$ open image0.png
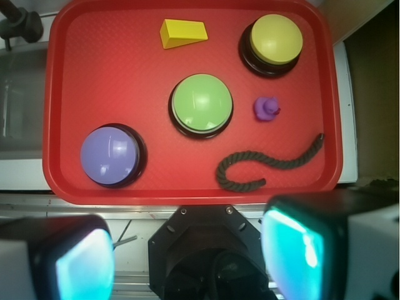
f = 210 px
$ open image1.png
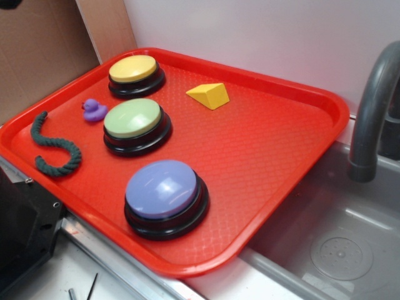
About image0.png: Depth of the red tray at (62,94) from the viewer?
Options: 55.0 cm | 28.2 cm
28.2 cm
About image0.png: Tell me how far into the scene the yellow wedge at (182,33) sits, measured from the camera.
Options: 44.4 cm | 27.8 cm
27.8 cm
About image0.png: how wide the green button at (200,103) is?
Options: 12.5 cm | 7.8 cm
7.8 cm
